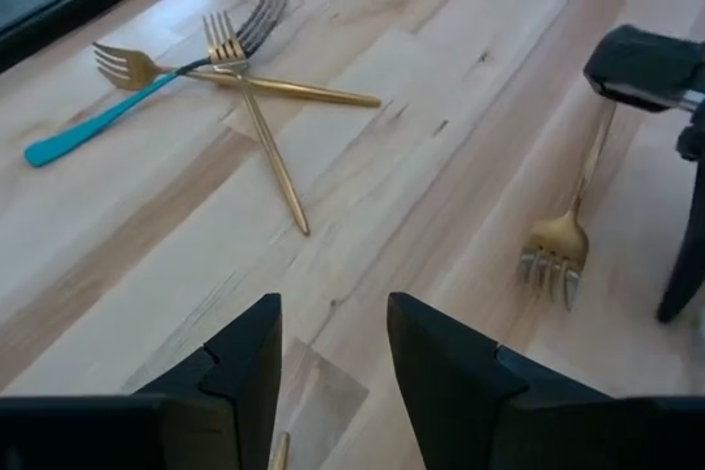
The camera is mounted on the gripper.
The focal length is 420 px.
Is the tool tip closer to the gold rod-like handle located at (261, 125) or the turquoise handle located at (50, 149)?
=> the gold rod-like handle
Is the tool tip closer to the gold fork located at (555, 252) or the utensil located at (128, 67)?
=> the gold fork
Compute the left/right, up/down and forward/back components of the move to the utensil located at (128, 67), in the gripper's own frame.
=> left 0.130 m / up 0.068 m / forward 0.224 m
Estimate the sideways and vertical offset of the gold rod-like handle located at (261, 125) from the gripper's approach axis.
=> left 0.033 m / up 0.032 m
